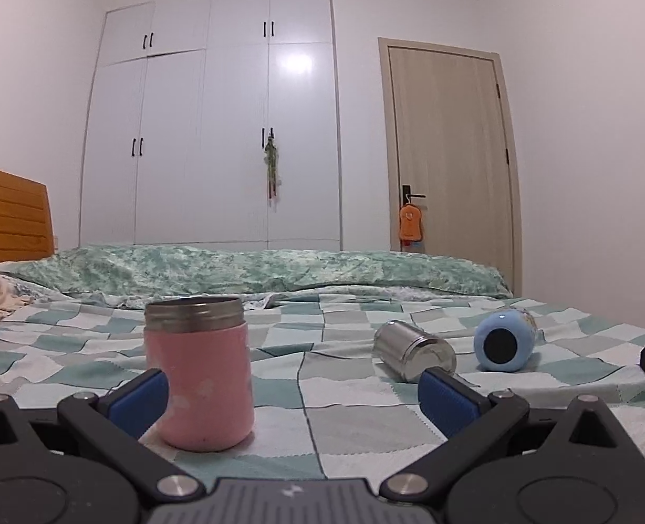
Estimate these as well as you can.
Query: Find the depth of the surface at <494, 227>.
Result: 2.43 meters
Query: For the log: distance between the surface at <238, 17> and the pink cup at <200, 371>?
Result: 2.81 meters
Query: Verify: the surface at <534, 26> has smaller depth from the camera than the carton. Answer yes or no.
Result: not in this picture
